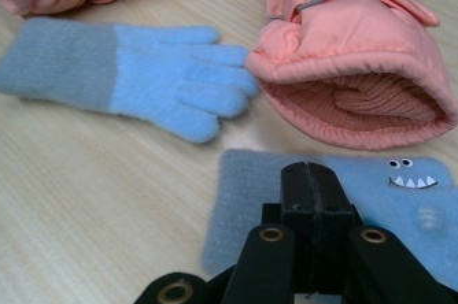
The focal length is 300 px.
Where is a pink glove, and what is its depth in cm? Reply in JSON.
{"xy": [344, 60], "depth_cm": 11.2}
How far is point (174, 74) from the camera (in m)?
0.159
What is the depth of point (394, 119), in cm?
14.2
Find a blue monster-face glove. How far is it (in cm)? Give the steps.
Position in the image: (155, 74)
Endpoints: (17, 37), (251, 97)
Size in the image = √((251 − 17)² + (97 − 37)²) = 242 px
Actual size ≈ 12.8 cm
Distance from the camera = focal length × actual size / size in the image = 300 × 12.8 / 242 = 15.9 cm
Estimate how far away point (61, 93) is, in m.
0.149
